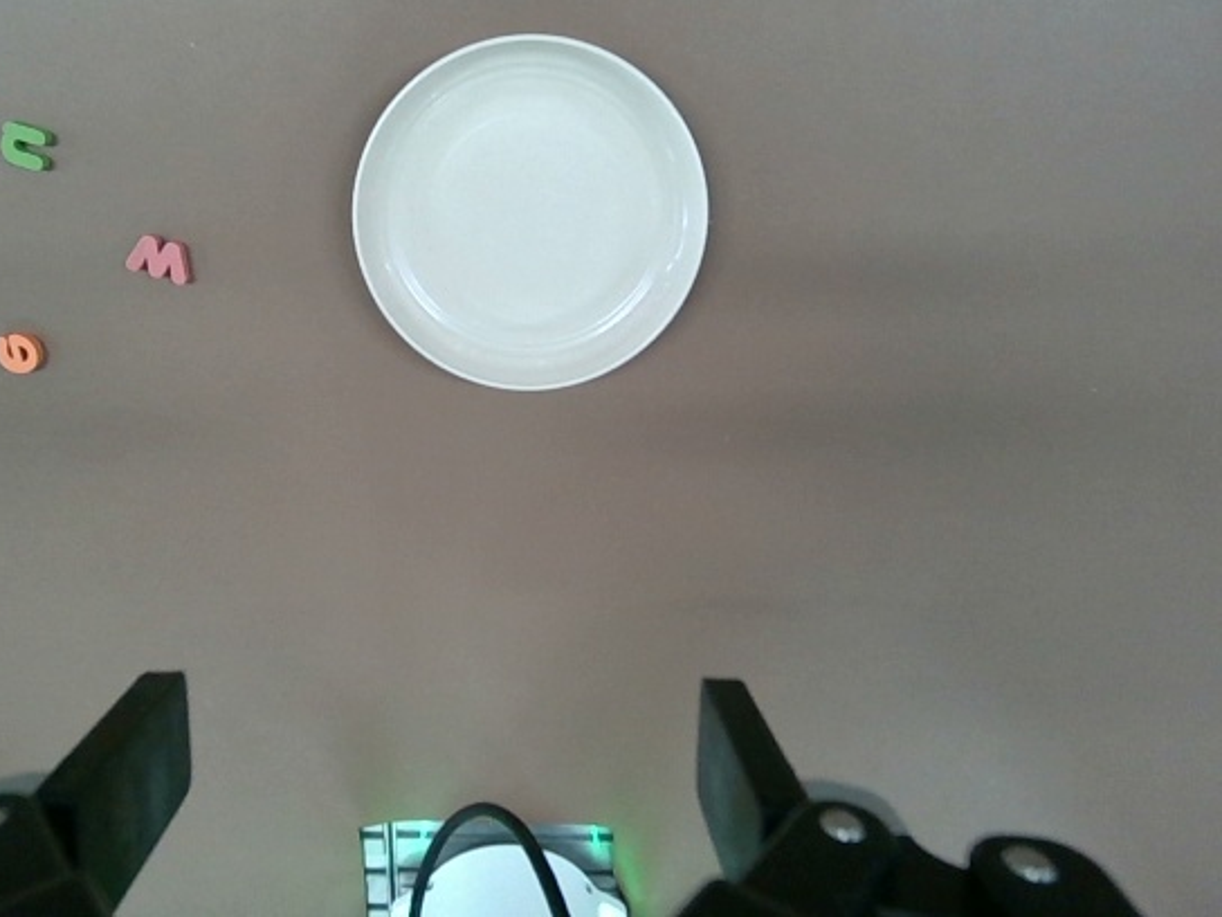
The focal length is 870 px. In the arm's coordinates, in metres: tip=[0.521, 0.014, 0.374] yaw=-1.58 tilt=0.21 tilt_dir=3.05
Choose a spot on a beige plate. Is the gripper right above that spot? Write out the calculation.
Beige plate: at (531, 212)
Going straight down, the gripper lands at: (494, 280)
Offset right in the picture ≈ 0.023 m
Offset up in the picture ≈ 0.040 m
Picture right, in the arm's axes = (cos(yaw), sin(yaw)) = (cos(-1.58), sin(-1.58)) = (-0.009, -1.000)
Picture up, in the arm's axes = (-sin(yaw), cos(yaw)) = (1.000, -0.009)
Move = offset right * picture right + offset up * picture up = 0.023 * (-0.009, -1.000) + 0.040 * (1.000, -0.009) = (0.040, -0.023) m
Target = tip + move = (0.521, 0.014) + (0.040, -0.023) = (0.561, -0.009) m
Length of the move = sqrt(0.040^2 + (-0.023)^2) = 0.046 m
Lined up (within 0.02 m)? 0.046 >= 0.02, so no
